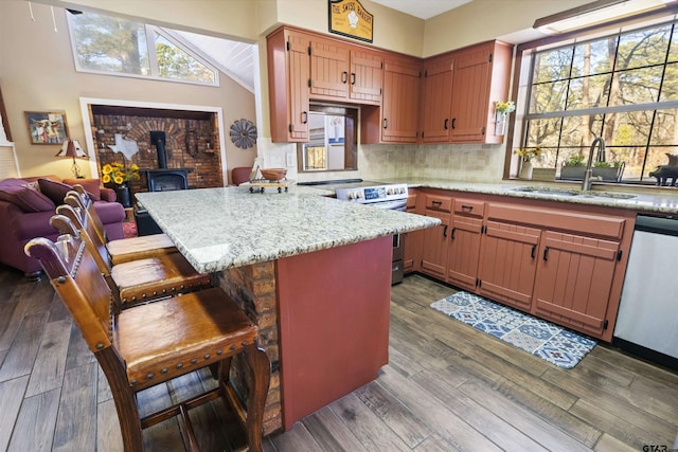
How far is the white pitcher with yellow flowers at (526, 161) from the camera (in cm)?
293.9
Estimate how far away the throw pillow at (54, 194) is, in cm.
327.3
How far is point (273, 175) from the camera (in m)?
2.28
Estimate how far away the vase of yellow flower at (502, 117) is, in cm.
293.0
